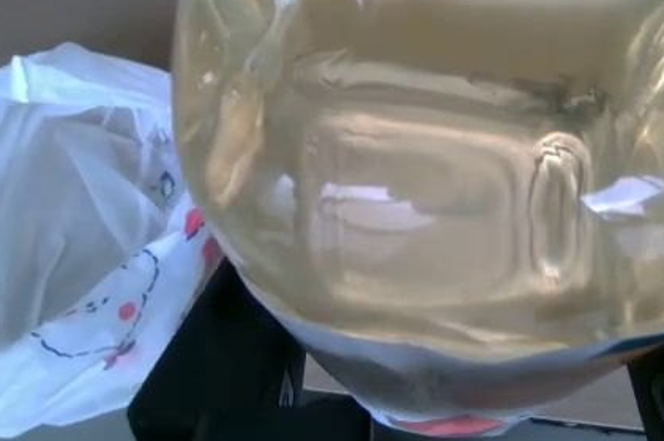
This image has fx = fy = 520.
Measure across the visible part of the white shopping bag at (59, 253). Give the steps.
Actual size ≈ 29.1 cm
Endpoints: (59, 48), (59, 424)
Size in pixels = 424 − 48 = 376 px
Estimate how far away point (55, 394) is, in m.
0.379
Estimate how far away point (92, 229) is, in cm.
47.8
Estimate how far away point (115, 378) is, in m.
0.389
